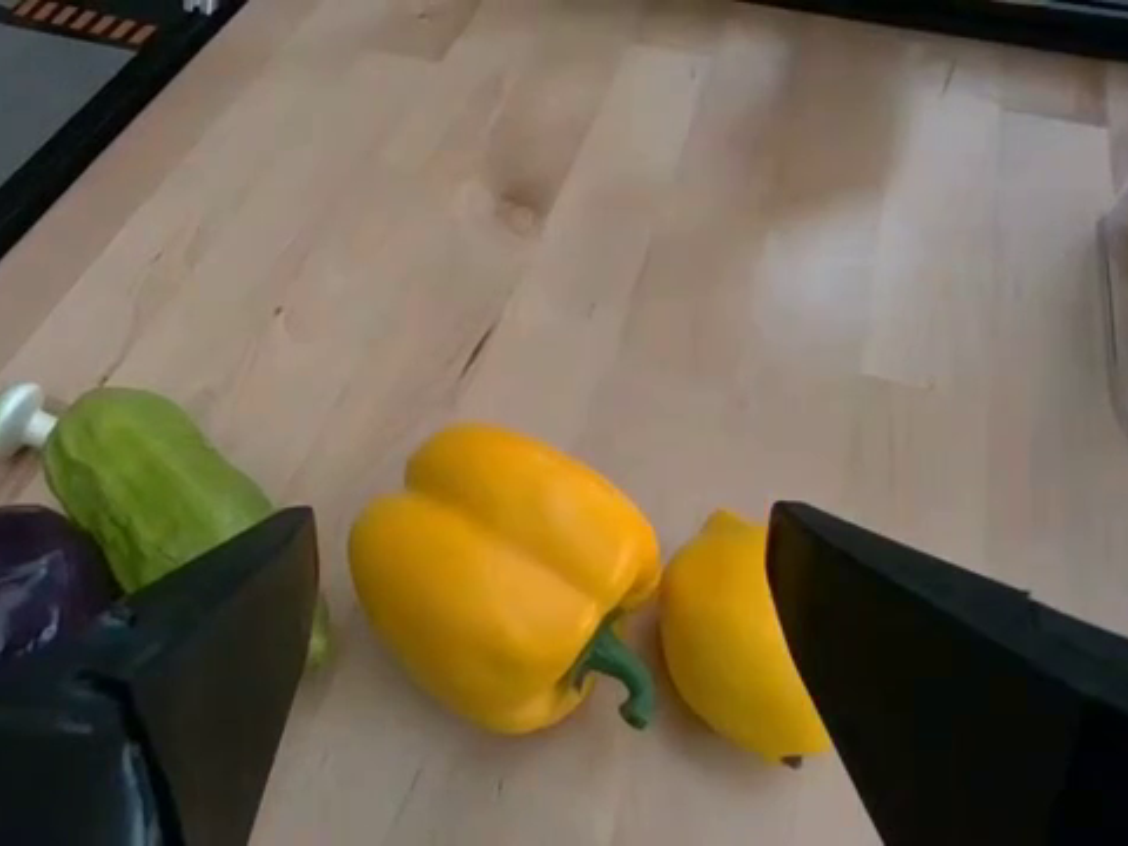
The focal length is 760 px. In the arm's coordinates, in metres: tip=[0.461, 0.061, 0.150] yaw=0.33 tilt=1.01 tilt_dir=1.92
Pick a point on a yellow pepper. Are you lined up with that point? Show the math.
Yellow pepper: at (501, 555)
Where the gripper would land, going straight down: (507, 783)
Gap right in the image ~ -0.002 m
Gap up in the image ~ 0.040 m
Image right, in the arm's axes = (cos(yaw), sin(yaw)) = (cos(0.33), sin(0.33)) = (0.946, 0.324)
Image up, in the arm's axes = (-sin(yaw), cos(yaw)) = (-0.324, 0.946)
Move = gap right * image right + gap up * image up = -0.002 * (0.946, 0.324) + 0.040 * (-0.324, 0.946) = (-0.015, 0.037) m
Target = tip + move = (0.461, 0.061) + (-0.015, 0.037) = (0.446, 0.098) m
Length of the move = sqrt((-0.015)**2 + 0.037**2) = 0.040 m
Lined up (within 0.02 m)? 0.040 >= 0.02, so no
